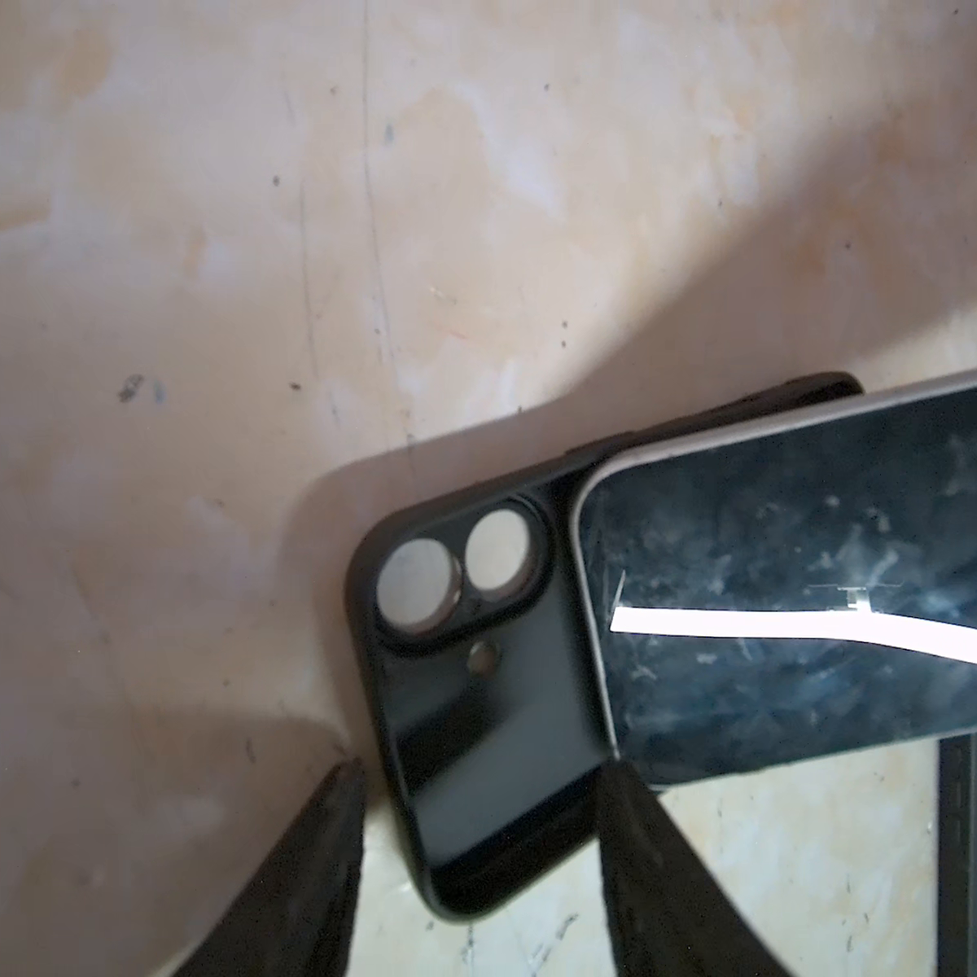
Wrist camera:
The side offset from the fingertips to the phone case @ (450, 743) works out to 0.5 cm left.
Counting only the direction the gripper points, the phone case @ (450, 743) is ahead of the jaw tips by 1.2 cm.
